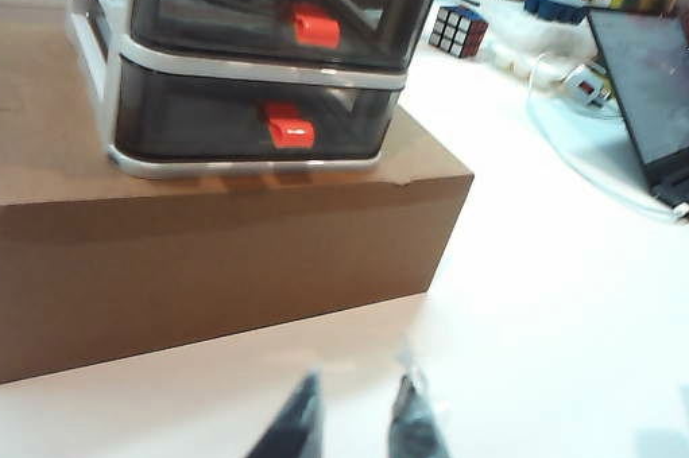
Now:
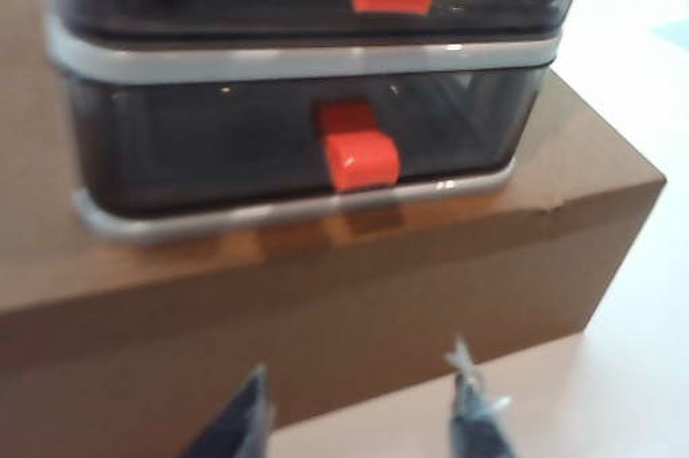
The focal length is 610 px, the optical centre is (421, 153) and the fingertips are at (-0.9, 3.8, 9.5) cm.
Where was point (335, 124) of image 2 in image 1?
[275, 114]
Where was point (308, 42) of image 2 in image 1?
[267, 61]
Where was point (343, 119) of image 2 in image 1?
[280, 112]
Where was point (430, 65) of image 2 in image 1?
[335, 82]
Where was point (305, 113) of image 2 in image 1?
[256, 108]
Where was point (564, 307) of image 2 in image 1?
[414, 264]
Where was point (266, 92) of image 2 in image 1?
[236, 91]
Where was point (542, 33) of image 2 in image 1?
[397, 71]
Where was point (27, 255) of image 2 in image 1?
[83, 177]
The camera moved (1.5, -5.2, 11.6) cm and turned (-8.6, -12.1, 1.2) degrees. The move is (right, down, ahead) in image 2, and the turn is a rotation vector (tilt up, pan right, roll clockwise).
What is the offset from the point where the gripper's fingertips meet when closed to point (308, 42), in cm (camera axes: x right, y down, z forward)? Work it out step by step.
In image 1: (267, 61)
Lens distortion: small
With the camera's turn undone = (267, 61) rotated by (8.6, 12.1, -1.2) degrees = (393, -29)
Shift in x = 393 − 308 = 85 px
Pixels from centre = 393 − 421 = -28 px
Depth = (focal length × move right − pixels from centre × move ahead) / shift = (610 × 1.5 − (-28) × 11.6) / 85 = (915 − (-324.8)) / 85 = 1239.8 / 85 = 14.6 cm
Right of the camera = (x − centre x) × depth / focal length = (308 − 421) × 14.6 / 610 = -2.7 cm
Down from the camera = (y − centre y) × depth / focal length = (42 − 153) × 14.6 / 610 = -2.7 cm
Offset = (right, down, depth) − fingertips = (-2.7, -2.7, 14.6) − (-0.9, 3.8, 9.5) = (-1.8, -6.5, 5.1) cm
Between the fingers? no
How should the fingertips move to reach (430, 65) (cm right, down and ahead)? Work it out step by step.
In image 1: (335, 82)
Lens distortion: small
With the camera's turn undone = (335, 82) rotated by (8.6, 12.1, -1.2) degrees = (462, -12)
Shift in y = -12 − 65 = -77 px
Pixels from centre = -12 − 153 = -165 px
Depth = (focal length × move down − pixels from centre × move ahead) / shift = (610 × (-5.2) − (-165) × 11.6) / (-77) = (-3172 − (-1914)) / (-77) = -1258 / (-77) = 16.3 cm
Right of the camera = (x − centre x) × depth / focal length = (430 − 421) × 16.3 / 610 = 0.2 cm
Down from the camera = (y − centre y) × depth / focal length = (65 − 153) × 16.3 / 610 = -2.4 cm
Offset = (right, down, depth) − fingertips = (0.2, -2.4, 16.3) − (-0.9, 3.8, 9.5) = (1.1, -6.2, 6.8) cm
Between the fingers? no
